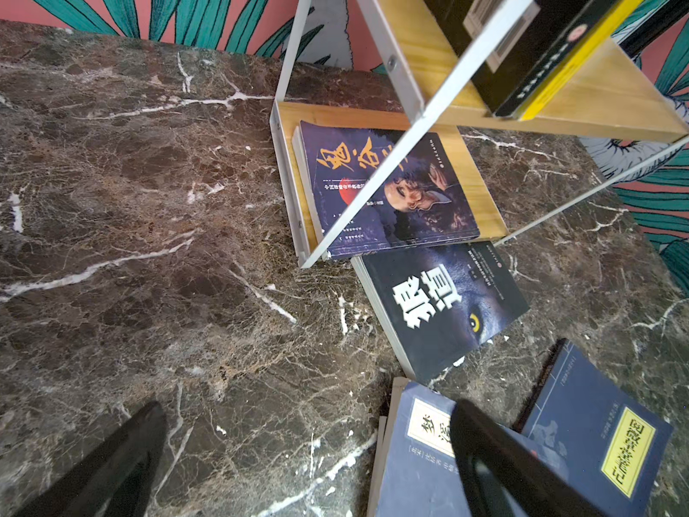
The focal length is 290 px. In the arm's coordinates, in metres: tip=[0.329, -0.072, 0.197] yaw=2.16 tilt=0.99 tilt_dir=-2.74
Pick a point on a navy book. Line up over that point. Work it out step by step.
Navy book: pixel (588, 421)
Going straight down, the gripper lands at: (244, 418)
Error right in the picture ≈ 0.396 m
Error up in the picture ≈ -0.005 m
Picture right, in the arm's axes = (cos(yaw), sin(yaw)) = (cos(2.16), sin(2.16)) = (-0.556, 0.831)
Picture up, in the arm's axes = (-sin(yaw), cos(yaw)) = (-0.831, -0.556)
Move = error right · picture right + error up · picture up = 0.396 · (-0.556, 0.831) + (-0.005) · (-0.831, -0.556) = (-0.216, 0.332) m
New position = tip + move = (0.329, -0.072) + (-0.216, 0.332) = (0.113, 0.260) m
Length of the move = √((-0.216)² + 0.332²) = 0.396 m
Lined up to begin with (within 0.02 m)? 0.396 ≥ 0.02, so no
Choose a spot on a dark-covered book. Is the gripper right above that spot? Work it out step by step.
Dark-covered book: pixel (444, 293)
Going straight down, the gripper lands at: (244, 418)
Error right in the picture ≈ 0.225 m
Error up in the picture ≈ 0.122 m
Picture right, in the arm's axes = (cos(yaw), sin(yaw)) = (cos(2.16), sin(2.16)) = (-0.556, 0.831)
Picture up, in the arm's axes = (-sin(yaw), cos(yaw)) = (-0.831, -0.556)
Move = error right · picture right + error up · picture up = 0.225 · (-0.556, 0.831) + 0.122 · (-0.831, -0.556) = (-0.226, 0.119) m
New position = tip + move = (0.329, -0.072) + (-0.226, 0.119) = (0.103, 0.047) m
Length of the move = √((-0.226)² + 0.119²) = 0.255 m
Lined up (within 0.02 m)? 0.255 ≥ 0.02, so no
